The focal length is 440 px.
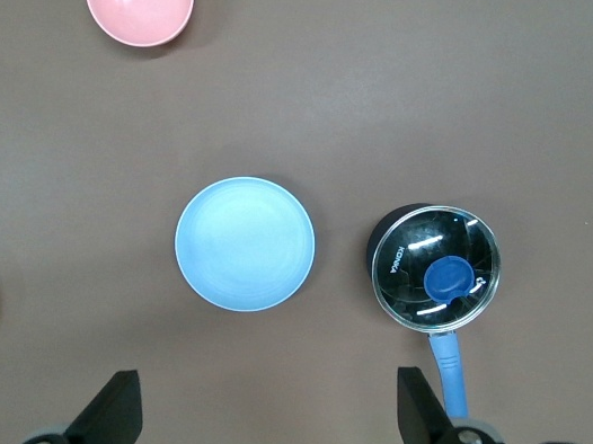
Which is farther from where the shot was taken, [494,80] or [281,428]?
[281,428]

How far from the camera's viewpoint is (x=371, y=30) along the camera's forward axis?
0.607 meters

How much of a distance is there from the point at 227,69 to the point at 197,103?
6.3 centimetres

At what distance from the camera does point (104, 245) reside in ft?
2.134

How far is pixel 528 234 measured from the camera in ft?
2.144

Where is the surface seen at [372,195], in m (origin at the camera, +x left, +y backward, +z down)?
(-0.112, -0.644, -0.039)

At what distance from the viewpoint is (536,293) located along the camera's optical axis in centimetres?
66.8

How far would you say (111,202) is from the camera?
25.26 inches

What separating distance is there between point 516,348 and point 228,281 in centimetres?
46.2

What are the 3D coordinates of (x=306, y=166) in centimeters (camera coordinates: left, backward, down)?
(-1.4, -63.8, -8.2)

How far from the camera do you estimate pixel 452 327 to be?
60.4 centimetres

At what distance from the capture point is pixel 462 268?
560 millimetres

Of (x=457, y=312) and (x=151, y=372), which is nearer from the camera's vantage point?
(x=457, y=312)

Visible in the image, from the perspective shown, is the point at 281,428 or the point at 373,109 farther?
the point at 281,428

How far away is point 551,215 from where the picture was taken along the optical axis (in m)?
0.649

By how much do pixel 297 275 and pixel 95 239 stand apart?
30.5 cm

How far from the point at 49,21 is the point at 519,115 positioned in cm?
68.1

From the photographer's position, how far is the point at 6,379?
2.229 feet

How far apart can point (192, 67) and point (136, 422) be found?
555 mm

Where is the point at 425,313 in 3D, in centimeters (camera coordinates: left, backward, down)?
(-17.8, -60.0, 12.7)

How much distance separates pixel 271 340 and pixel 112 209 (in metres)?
0.311
